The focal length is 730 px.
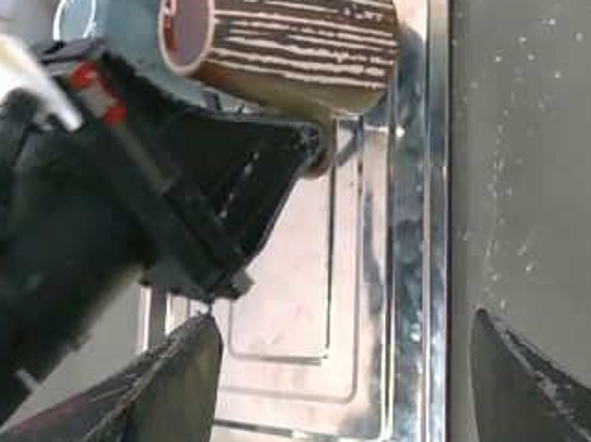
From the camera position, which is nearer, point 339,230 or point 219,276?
point 219,276

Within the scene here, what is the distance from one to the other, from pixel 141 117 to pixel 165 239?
4.0 centimetres

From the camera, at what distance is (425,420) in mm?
373

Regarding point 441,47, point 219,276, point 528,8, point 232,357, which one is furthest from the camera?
point 232,357

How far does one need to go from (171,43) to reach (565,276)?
8.13 inches

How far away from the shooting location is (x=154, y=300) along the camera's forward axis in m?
0.539

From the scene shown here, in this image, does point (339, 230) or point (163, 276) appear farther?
point (339, 230)

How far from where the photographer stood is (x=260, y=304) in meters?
0.472

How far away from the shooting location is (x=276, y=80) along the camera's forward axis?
292mm

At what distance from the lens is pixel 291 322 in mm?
451

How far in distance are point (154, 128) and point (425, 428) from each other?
0.720 ft

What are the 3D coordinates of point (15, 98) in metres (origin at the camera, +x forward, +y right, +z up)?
(0.222, -0.082, 0.036)

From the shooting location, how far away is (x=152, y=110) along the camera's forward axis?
249mm

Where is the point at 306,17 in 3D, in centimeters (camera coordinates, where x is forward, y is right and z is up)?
(29.1, 0.5, 8.1)

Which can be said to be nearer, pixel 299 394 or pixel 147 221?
pixel 147 221

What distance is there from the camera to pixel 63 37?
461mm

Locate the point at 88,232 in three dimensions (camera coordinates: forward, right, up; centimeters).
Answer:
(23.4, -6.5, -0.4)

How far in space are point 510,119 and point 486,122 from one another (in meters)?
0.014

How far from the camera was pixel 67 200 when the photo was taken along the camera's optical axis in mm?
234

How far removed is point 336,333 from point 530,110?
16.9 cm

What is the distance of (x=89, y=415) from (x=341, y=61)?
0.755 feet

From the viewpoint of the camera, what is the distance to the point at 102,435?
3.42 inches

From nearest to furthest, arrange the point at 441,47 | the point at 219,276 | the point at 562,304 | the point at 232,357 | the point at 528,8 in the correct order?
the point at 219,276 → the point at 562,304 → the point at 528,8 → the point at 441,47 → the point at 232,357
